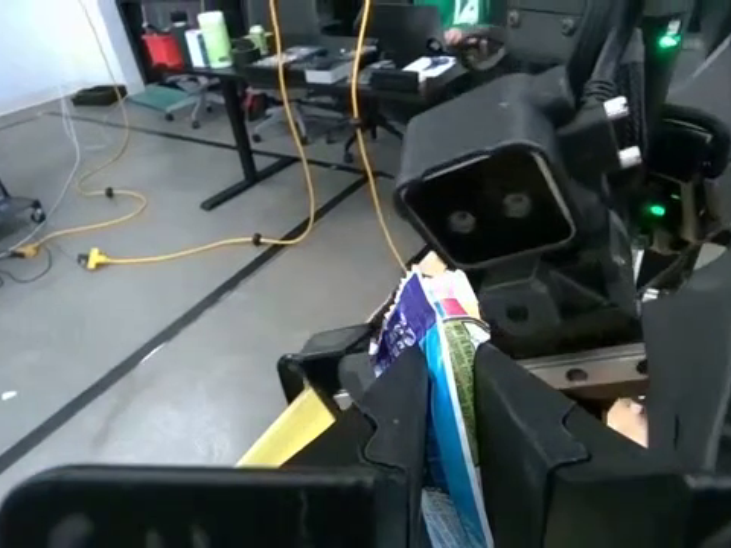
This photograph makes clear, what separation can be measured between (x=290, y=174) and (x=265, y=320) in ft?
5.086

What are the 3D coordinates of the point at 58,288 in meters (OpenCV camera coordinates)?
(-1.486, 0.070, 2.417)

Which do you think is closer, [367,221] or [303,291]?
[303,291]

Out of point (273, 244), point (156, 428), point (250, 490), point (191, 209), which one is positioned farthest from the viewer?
point (191, 209)

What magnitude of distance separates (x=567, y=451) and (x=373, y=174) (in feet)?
10.383

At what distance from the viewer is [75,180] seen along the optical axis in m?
3.526

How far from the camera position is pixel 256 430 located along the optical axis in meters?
1.617

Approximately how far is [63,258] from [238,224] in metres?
0.923

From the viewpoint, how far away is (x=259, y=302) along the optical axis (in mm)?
2184

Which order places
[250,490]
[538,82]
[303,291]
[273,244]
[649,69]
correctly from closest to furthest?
[250,490], [538,82], [649,69], [303,291], [273,244]

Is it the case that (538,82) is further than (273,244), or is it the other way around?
(273,244)

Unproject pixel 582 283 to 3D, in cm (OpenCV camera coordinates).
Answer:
(7.4, 0.3, 16.6)

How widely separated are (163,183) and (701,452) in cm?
364.2

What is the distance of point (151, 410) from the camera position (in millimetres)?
1728

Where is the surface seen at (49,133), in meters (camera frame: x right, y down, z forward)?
(-2.794, -1.246, 4.421)

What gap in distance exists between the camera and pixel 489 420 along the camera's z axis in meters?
0.078

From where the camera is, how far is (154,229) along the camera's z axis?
112.13 inches

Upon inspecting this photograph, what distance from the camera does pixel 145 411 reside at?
172.4cm

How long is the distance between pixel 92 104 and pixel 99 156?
5.358 ft

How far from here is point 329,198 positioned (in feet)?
9.865

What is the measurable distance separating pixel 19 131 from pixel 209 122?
171.6 cm

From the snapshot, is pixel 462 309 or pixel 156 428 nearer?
pixel 462 309

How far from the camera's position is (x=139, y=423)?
1681 mm
